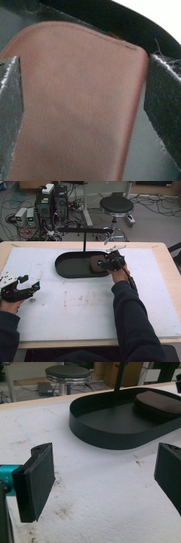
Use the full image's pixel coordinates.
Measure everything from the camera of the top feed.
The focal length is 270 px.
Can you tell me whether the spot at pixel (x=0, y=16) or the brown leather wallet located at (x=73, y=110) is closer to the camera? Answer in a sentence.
The nearer to the camera, of the spot at pixel (x=0, y=16) and the brown leather wallet located at (x=73, y=110), is the brown leather wallet located at (x=73, y=110).
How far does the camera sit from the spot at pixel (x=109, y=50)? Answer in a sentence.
The depth of the spot at pixel (x=109, y=50) is 0.162 m.
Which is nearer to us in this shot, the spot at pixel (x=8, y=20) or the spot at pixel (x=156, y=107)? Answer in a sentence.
Between the spot at pixel (x=8, y=20) and the spot at pixel (x=156, y=107), the one more in the foreground is the spot at pixel (x=156, y=107).
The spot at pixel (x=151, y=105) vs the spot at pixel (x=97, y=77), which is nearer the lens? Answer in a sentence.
Comparing how far the spot at pixel (x=151, y=105) and the spot at pixel (x=97, y=77) are from the camera, the nearer is the spot at pixel (x=151, y=105).
